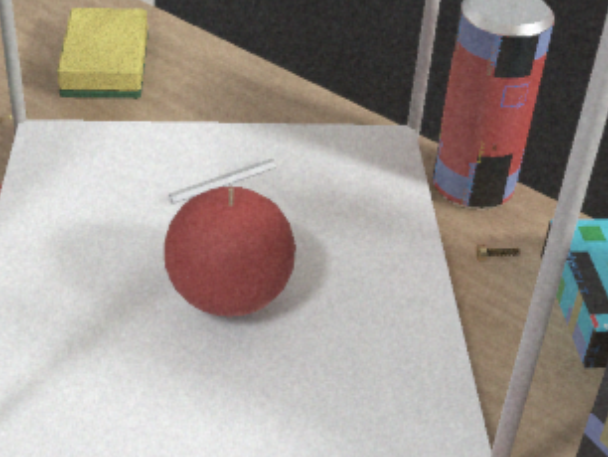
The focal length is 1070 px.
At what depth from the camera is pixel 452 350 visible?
0.570m

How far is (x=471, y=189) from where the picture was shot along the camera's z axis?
66.1 centimetres

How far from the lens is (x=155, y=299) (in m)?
0.585

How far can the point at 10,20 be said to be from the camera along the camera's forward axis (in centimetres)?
65.0

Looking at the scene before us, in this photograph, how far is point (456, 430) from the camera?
1.739ft

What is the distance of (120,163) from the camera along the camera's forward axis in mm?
673

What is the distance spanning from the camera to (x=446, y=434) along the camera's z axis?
52.8cm

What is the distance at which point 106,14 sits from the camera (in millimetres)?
786
